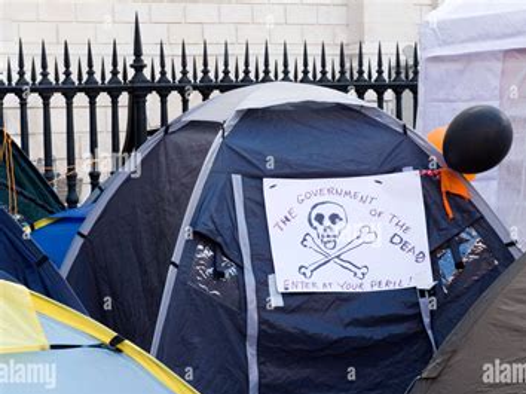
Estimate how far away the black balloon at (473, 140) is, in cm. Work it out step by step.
Edges: (443, 139), (513, 139)
Physical size ≈ 30.7 cm
Size in the image = 513 - 443 = 70 px
Focal length ≈ 1290 px
Distance from the camera = focal length · physical size / size in the image = 1290 · 30.7 / 70 = 565.8 cm
